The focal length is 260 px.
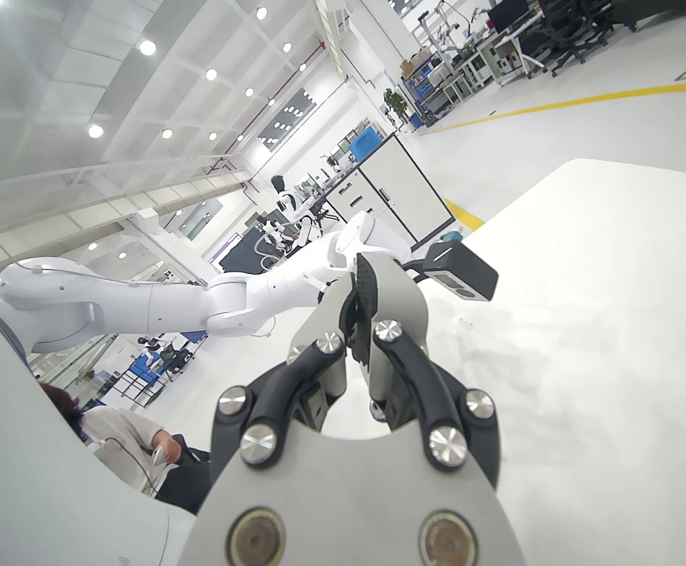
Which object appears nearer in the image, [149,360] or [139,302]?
[139,302]

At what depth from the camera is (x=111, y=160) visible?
3.67 meters

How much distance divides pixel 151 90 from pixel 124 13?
3.920 feet

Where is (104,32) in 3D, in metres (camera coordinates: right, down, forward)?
(-2.385, -2.318, 2.190)

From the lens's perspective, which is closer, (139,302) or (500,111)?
(139,302)

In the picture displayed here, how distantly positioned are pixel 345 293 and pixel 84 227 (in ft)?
17.04

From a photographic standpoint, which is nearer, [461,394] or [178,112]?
[461,394]

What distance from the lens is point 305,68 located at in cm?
573.3

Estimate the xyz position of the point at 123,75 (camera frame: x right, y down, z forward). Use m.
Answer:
(-2.629, -2.281, 2.764)

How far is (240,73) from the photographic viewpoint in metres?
4.47

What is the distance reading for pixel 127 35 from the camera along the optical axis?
7.899 ft

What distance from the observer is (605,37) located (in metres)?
2.62

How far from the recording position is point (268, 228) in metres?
4.07

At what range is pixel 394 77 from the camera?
487.7cm

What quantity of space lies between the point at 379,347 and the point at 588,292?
34.4cm

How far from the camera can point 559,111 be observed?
2283 mm

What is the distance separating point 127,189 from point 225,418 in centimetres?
597.9

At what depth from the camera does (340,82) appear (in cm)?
584.2

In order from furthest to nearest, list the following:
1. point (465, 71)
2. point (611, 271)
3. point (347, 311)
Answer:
1. point (465, 71)
2. point (611, 271)
3. point (347, 311)

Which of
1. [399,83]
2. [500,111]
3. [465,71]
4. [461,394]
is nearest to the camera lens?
[461,394]

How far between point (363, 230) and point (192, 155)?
646.2cm

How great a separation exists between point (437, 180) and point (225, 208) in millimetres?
4519

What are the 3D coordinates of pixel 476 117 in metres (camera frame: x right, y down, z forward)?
(2.051, -2.362, 3.926)
